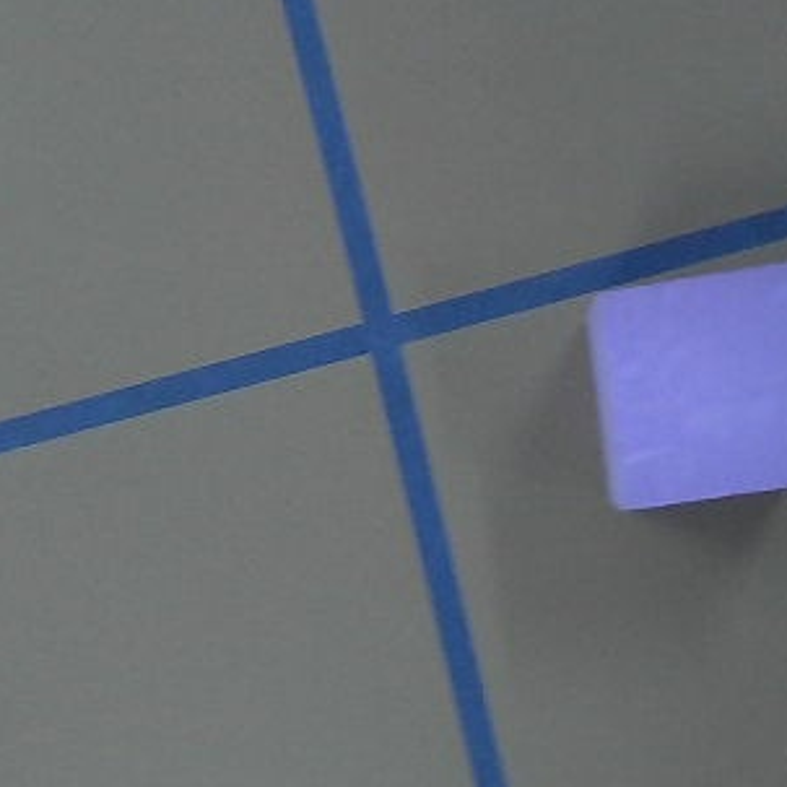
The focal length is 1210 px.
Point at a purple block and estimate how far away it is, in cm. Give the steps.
Position in the image: (712, 364)
Edge pixels: (700, 277), (730, 493)
Size in the image = sqrt((730 - 700)^2 + (493 - 277)^2) = 218 px
Physical size: about 5.9 cm
Depth = focal length * physical size / size in the image = 1210 * 5.9 / 218 = 32.7 cm
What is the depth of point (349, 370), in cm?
39.2
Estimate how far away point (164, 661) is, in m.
0.392
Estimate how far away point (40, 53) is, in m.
0.394
